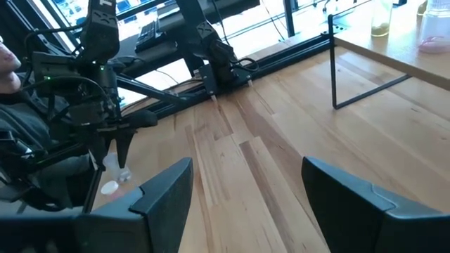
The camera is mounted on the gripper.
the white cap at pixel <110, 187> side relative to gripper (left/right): Left
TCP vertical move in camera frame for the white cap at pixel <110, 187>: Down
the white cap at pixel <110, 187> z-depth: 0.380 metres
